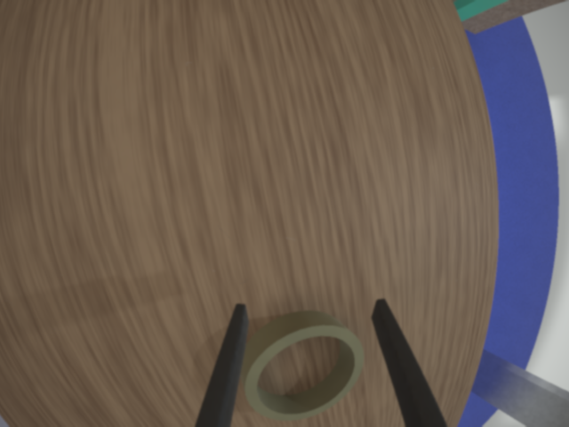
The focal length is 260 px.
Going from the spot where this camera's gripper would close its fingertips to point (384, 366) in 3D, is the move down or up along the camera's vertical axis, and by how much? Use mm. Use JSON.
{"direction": "down", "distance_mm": 104}

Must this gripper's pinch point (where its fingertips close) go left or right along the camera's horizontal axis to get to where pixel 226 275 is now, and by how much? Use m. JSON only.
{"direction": "left", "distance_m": 0.050}

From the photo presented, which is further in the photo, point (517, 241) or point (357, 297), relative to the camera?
point (517, 241)

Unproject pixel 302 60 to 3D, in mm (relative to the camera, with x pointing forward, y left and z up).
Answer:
(162, -13, 108)

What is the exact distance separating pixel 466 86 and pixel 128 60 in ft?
1.061

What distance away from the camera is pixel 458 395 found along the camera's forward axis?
29.2 centimetres

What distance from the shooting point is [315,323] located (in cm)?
16.1

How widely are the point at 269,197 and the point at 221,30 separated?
0.119 meters

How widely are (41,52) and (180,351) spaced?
0.239 m

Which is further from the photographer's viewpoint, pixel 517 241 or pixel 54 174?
pixel 517 241

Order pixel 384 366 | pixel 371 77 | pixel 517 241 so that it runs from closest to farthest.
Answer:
pixel 371 77, pixel 384 366, pixel 517 241

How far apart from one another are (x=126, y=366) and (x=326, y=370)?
160 mm

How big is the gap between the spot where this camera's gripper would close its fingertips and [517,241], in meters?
2.778

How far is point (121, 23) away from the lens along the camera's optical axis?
4.72 inches

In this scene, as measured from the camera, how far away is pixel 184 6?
0.132 m

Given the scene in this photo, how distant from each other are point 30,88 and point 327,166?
222mm

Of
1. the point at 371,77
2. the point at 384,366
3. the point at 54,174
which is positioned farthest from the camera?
the point at 384,366

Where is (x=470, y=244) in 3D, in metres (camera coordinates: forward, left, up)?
(0.240, -0.208, -0.034)

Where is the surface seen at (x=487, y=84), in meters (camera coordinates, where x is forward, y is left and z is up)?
(1.461, -1.618, 1.022)

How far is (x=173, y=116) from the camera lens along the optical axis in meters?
0.141

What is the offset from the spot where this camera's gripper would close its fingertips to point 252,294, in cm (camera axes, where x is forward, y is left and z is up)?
(4.8, 3.4, -0.6)

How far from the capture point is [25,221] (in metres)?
0.113

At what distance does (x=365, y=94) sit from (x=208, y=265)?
6.57 inches

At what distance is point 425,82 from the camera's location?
0.200 metres

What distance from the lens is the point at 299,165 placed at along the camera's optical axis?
0.553 ft

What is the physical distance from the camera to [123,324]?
14.1 centimetres
